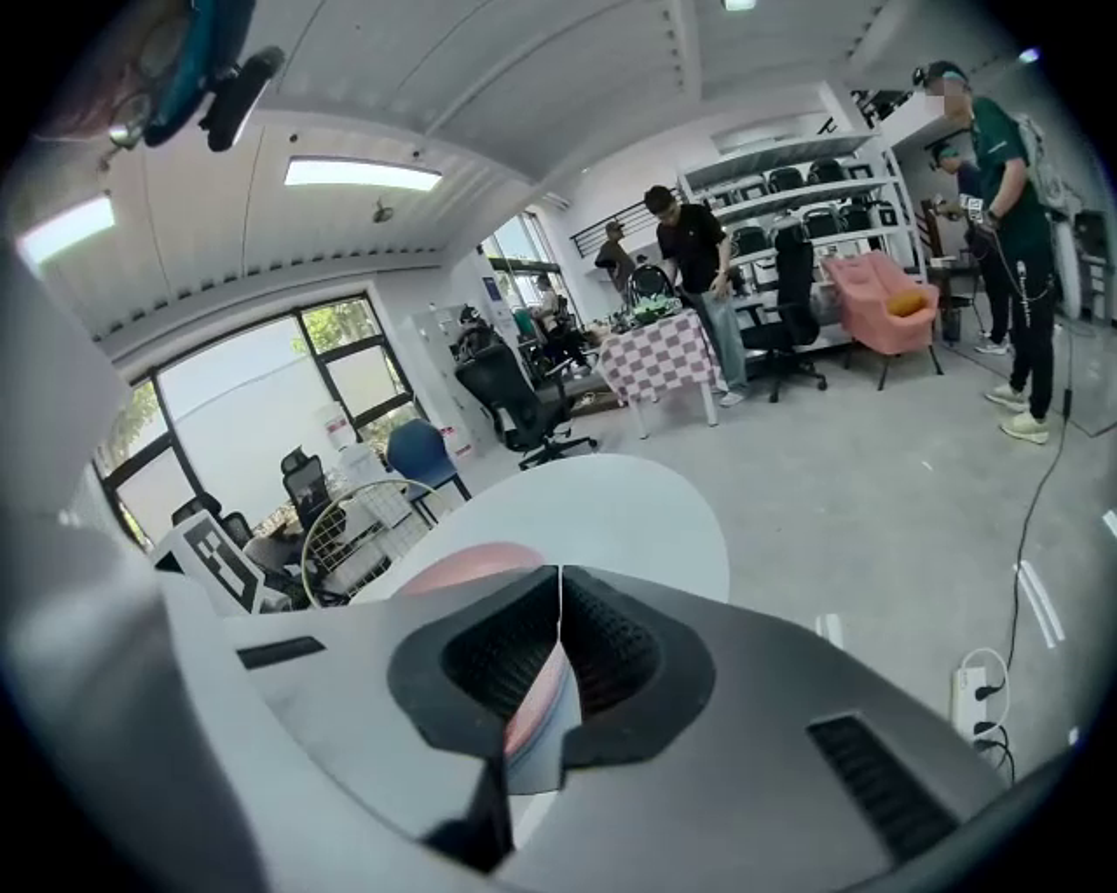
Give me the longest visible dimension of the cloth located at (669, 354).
Approximately 0.67 m
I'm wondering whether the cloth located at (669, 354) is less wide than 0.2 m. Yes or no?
No
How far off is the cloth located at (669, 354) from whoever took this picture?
Approximately 1.48 m
